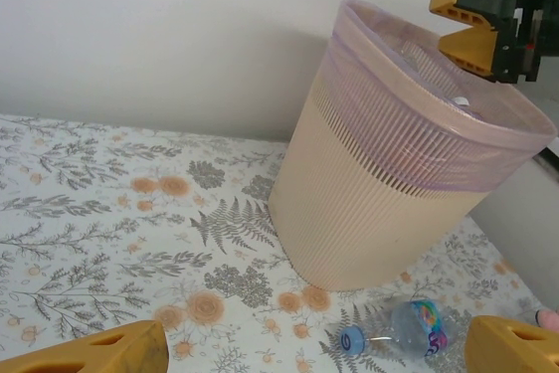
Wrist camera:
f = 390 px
Would taping a card over the left half of the image leave the bottle at (413,330) mostly uncovered?
a. no
b. yes
b
When the gripper slides sideways to push the blue cap at (350,340), which side of the gripper leads, right or left, from the camera's view?
a. right
b. left
a
Which side should I shove the fern-print table cover at (125,226) from, left or right, so it slides out of the frame across the more distant side edge?
a. right
b. left
b
